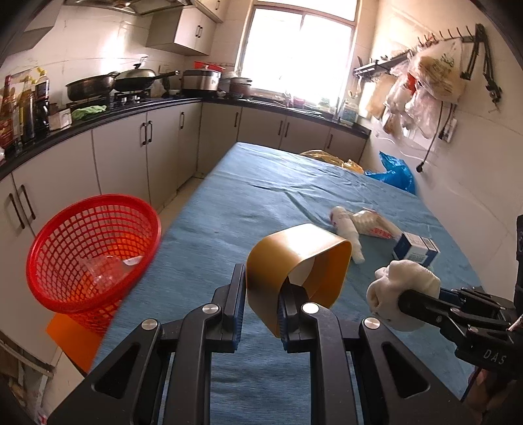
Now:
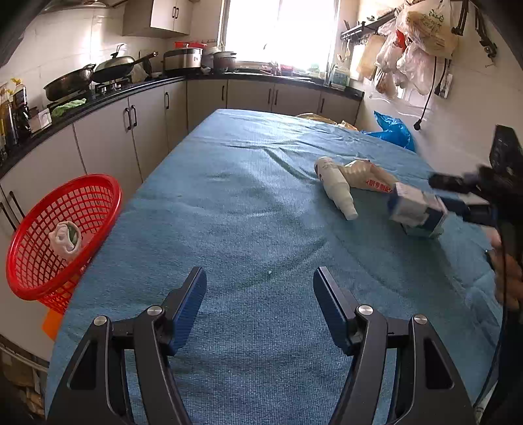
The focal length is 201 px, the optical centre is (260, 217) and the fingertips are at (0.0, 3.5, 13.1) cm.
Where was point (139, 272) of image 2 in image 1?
[188, 298]
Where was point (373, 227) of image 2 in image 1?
[375, 269]
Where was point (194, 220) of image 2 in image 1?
[232, 257]
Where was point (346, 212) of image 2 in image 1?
[354, 257]
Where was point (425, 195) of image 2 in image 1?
[423, 239]
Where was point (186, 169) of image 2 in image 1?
[218, 205]
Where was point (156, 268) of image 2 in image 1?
[204, 297]
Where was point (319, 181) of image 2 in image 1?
[333, 227]
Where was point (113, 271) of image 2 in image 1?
[161, 296]
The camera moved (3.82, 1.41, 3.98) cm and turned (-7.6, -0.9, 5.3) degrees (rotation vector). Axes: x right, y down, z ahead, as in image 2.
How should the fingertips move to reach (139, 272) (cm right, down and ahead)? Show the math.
Same point in image 1: (188, 298)
Lens distortion: too large to triangulate
Estimated depth ≈ 13.3 cm
Right of the camera ≈ -9.5 cm
Down from the camera ≈ 4.3 cm
From the fingertips = (right, down, depth) − fingertips = (-9.5, 4.3, 13.3) − (0.0, 3.5, 13.1) = (-9.5, 0.8, 0.2) cm
Between the fingers? no
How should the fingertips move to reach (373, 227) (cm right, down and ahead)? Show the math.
Same point in image 1: (375, 269)
Lens distortion: too large to triangulate
Estimated depth ≈ 20.9 cm
Right of the camera ≈ 13.4 cm
Down from the camera ≈ 1.2 cm
From the fingertips = (right, down, depth) − fingertips = (13.4, 1.2, 20.9) − (0.0, 3.5, 13.1) = (13.4, -2.3, 7.8) cm
Between the fingers? no
